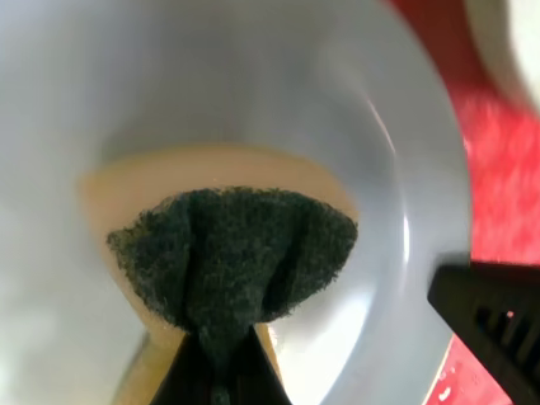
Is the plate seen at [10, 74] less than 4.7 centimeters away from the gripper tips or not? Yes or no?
no
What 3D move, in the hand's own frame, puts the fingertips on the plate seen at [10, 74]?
left by 4.5 centimeters, up by 5.7 centimeters and forward by 2.0 centimeters
